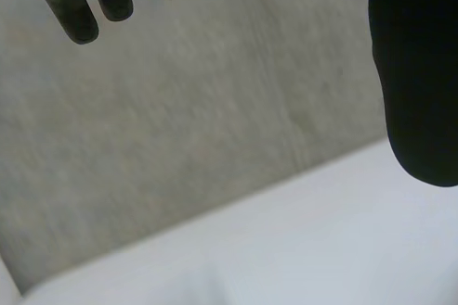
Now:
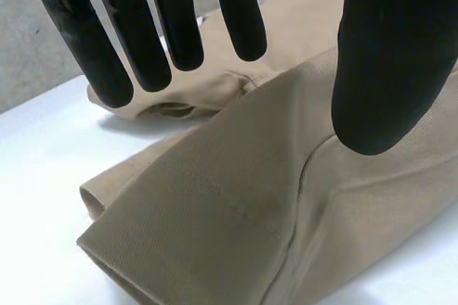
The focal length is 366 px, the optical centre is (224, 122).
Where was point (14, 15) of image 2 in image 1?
[171, 152]
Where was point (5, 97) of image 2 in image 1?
[149, 224]
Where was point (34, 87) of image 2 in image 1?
[176, 217]
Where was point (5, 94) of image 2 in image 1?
[150, 221]
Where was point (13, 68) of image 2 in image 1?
[161, 198]
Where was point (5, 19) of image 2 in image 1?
[162, 156]
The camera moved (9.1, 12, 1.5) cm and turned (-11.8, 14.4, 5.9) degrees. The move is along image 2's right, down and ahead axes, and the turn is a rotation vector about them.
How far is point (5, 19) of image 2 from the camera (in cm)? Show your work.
Match in image 1: (162, 156)
Lens distortion: small
Without the rotation = (162, 156) rotated by (11.8, -14.4, -5.9) degrees = (61, 92)
Parallax in y = 92 − 19 = 73 px
Pixels from centre = 92 − 122 = -30 px
Depth = (focal length × move down − pixels from centre × move ahead) / parallax = (366 × 12 − (-30) × 1.5) / 73 = (4392 − (-45)) / 73 = 4437 / 73 = 60.8 cm
